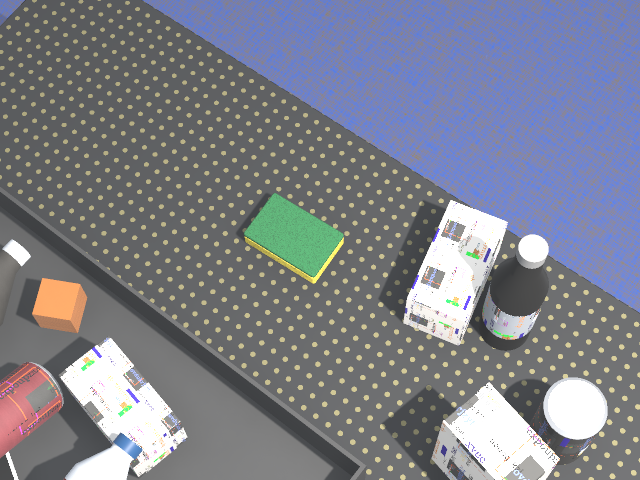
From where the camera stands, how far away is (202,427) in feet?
4.563

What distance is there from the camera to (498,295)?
4.275 ft

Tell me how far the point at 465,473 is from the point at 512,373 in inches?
6.63

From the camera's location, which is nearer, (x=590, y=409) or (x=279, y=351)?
(x=590, y=409)

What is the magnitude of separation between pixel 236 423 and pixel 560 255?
1259 mm

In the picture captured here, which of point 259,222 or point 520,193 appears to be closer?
point 259,222

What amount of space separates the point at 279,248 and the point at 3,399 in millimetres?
357

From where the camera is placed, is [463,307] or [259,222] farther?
[259,222]

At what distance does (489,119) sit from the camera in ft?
8.604

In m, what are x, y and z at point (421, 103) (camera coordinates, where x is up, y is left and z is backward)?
(0.291, -0.217, -2.640)

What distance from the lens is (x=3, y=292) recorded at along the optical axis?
1397 millimetres

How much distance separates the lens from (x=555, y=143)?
2.598 m

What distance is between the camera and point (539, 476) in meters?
1.208

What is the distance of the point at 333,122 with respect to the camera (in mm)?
1548

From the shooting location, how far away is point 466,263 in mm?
1380

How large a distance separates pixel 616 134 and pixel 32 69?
1.424 meters

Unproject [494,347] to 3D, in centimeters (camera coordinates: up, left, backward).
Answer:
(-12.4, -20.1, -142.5)
